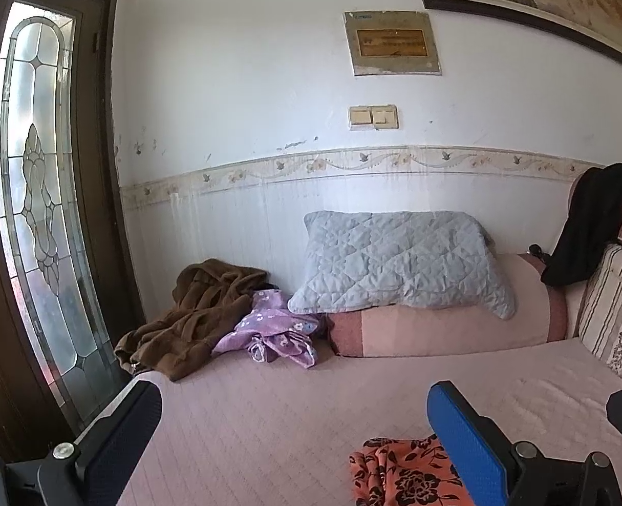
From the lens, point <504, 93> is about 0.931 m away.
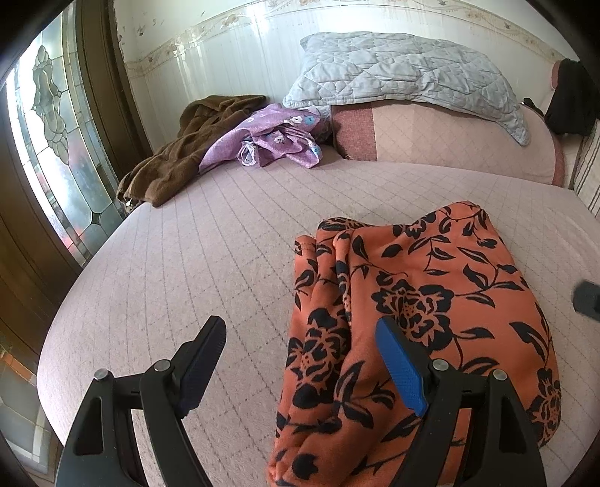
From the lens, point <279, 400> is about 0.156 m away.
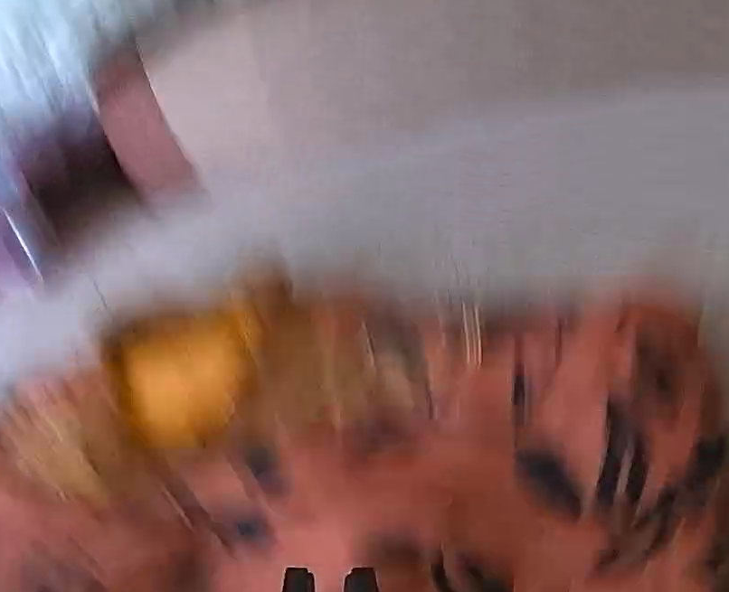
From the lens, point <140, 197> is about 0.517 m away.
